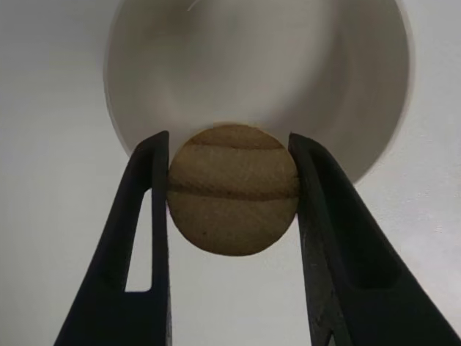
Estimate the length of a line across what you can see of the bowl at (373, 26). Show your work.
Actual size ≈ 11.2 cm
Edges: (111, 21), (413, 58)
Size in pixels = √((413 - 111)² + (58 - 21)²) = 304 px
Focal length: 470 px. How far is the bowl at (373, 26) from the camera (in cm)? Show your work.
Depth = focal length × actual size / size in pixels = 470 × 11.2 / 304 = 17.3 cm
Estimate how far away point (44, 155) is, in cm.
26.1
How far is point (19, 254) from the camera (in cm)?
27.4
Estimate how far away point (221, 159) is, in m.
0.115
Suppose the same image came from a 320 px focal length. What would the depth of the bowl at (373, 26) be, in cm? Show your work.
Depth = focal length × actual size / size in pixels = 320 × 11.2 / 304 = 11.8 cm
